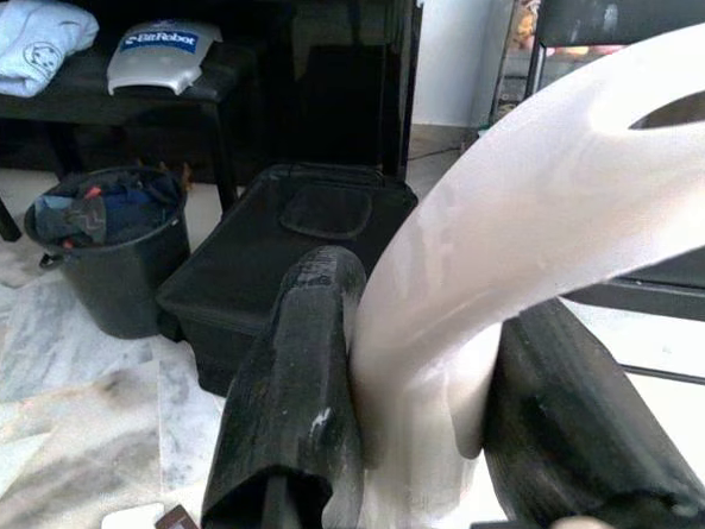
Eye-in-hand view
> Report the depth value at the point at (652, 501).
0.066 m
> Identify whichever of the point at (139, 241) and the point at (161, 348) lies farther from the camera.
the point at (161, 348)
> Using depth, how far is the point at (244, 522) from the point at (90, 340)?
1.063 m
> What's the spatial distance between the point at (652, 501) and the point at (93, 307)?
1.018 m
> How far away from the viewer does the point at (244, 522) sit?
0.069 m
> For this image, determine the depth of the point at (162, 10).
0.941 m
